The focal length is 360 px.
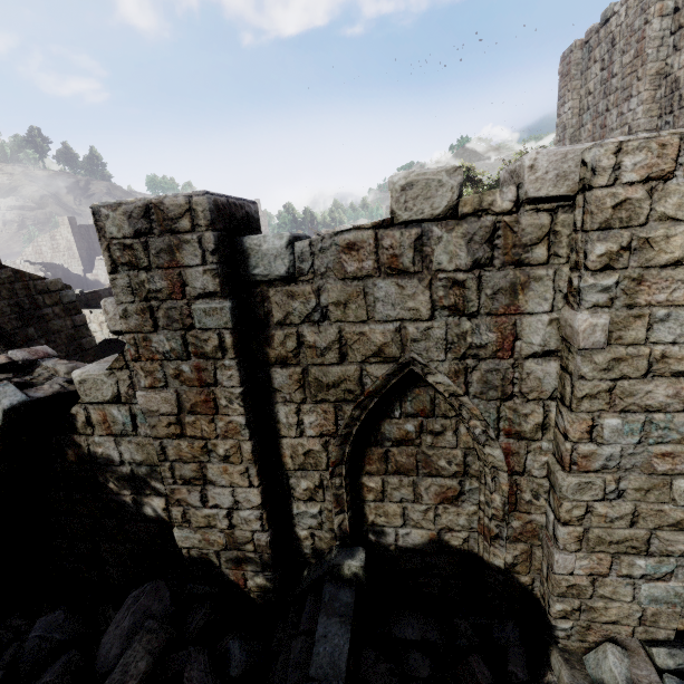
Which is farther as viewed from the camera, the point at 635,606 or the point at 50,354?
the point at 50,354

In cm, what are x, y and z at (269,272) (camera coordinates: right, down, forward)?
(-78, -74, 383)

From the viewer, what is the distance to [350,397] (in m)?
4.14

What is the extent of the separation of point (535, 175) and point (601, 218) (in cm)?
67

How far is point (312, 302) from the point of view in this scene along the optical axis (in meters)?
3.89

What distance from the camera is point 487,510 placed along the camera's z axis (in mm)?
4391

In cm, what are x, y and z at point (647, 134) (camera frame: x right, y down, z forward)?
(233, -158, 279)

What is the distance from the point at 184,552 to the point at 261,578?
111cm

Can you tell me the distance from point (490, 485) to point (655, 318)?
240 cm

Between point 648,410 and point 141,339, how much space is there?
5141 millimetres

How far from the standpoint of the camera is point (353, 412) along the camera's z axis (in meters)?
4.15

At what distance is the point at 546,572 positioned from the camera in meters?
4.23

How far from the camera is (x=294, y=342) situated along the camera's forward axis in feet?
13.3

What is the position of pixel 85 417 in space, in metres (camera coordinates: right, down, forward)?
(-3.49, 1.03, 4.79)

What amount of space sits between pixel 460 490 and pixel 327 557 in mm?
1974

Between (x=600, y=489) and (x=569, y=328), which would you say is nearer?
(x=569, y=328)

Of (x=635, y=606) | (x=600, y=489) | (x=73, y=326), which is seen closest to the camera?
(x=600, y=489)

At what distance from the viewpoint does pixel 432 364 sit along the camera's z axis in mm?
3881

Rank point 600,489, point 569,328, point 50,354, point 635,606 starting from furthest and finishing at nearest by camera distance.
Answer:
point 50,354, point 635,606, point 600,489, point 569,328

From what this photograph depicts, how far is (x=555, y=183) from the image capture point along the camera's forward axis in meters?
3.21

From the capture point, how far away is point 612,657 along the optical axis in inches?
150

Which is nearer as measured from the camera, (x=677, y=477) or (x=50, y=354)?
(x=677, y=477)

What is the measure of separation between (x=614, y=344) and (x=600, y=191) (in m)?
1.31
